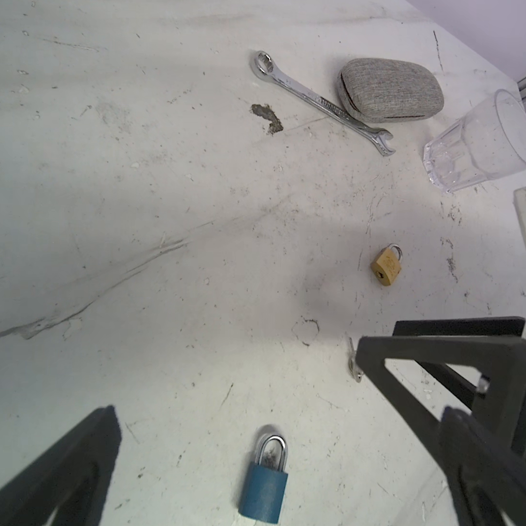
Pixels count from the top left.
<question>Using a heat-style depth colormap where near is light and far is dark, would the wrench @ [266, 69] or the blue padlock @ [263, 490] be the lighter patch? Answer the wrench @ [266, 69] or the blue padlock @ [263, 490].</question>
<answer>the blue padlock</answer>
<question>If a conveyor moved the brass padlock @ [385, 266] sideways until it reached the gripper, would it carry the brass padlock @ [385, 266] left or right in the camera image?</question>
<answer>left</answer>
<question>For a time-of-flight sensor at the lens, would the blue padlock @ [263, 490] or the brass padlock @ [385, 266] return its echo earlier? Answer the blue padlock @ [263, 490] or the brass padlock @ [385, 266].</question>
<answer>the blue padlock</answer>
<question>If the photo were a map with north at the top, would the wrench @ [266, 69] be north of the blue padlock @ [263, 490]?</question>
<answer>yes</answer>
<question>Suppose the image were accidentally flipped horizontally. Would the blue padlock @ [263, 490] then show up to the left or right of the brass padlock @ [385, 266]?</question>
<answer>right</answer>
<question>Which of the brass padlock @ [385, 266] or the blue padlock @ [263, 490] sits with a smaller gap to the image's upper border?</question>
<answer>the brass padlock</answer>
